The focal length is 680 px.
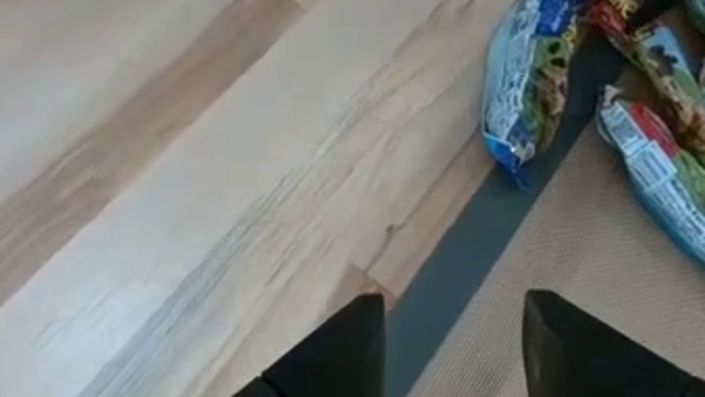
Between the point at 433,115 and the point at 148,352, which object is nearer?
the point at 148,352

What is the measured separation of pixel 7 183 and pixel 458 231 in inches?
7.43

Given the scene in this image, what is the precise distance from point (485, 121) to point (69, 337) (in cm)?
19.9

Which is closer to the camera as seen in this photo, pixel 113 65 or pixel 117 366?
pixel 117 366

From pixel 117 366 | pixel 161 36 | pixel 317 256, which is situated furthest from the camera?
pixel 161 36

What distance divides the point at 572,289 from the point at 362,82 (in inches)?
5.46

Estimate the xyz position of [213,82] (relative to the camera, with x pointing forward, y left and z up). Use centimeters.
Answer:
(30.7, 6.2, 5.2)

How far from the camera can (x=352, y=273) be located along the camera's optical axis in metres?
0.290

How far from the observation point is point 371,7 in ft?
1.105

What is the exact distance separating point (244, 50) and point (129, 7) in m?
0.054

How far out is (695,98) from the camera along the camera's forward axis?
1.021 feet

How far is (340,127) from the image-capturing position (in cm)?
31.2

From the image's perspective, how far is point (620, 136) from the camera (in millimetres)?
313

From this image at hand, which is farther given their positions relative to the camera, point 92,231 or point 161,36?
point 161,36

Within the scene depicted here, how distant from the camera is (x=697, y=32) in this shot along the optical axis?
0.369 m

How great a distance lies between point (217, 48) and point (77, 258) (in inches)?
4.38

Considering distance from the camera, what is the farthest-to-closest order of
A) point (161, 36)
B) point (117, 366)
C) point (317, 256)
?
1. point (161, 36)
2. point (317, 256)
3. point (117, 366)

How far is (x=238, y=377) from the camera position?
0.876ft

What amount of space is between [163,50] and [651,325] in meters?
0.258

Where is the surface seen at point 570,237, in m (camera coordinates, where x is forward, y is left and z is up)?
(0.315, -0.104, -0.019)

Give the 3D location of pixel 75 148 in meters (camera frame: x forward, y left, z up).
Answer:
(0.286, 0.114, 0.021)

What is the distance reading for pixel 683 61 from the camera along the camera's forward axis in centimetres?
31.7

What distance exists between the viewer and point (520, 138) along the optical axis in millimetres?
300
